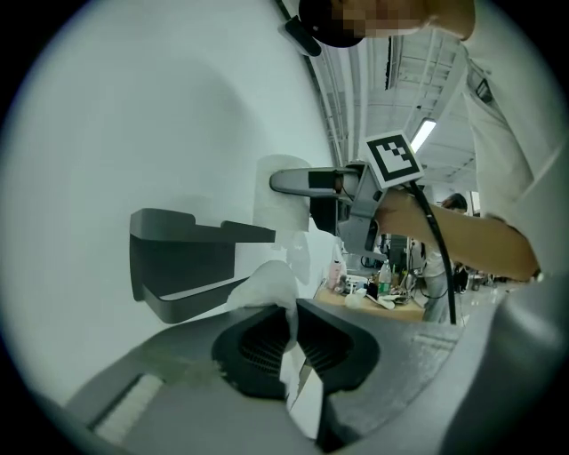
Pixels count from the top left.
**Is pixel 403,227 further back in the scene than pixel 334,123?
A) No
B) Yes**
A

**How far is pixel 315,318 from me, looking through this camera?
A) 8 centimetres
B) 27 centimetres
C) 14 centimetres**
A

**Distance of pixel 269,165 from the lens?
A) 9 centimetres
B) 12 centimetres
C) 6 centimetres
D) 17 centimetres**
D

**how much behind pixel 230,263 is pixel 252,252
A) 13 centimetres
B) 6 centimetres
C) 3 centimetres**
B

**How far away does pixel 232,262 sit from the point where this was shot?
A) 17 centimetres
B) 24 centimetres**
B

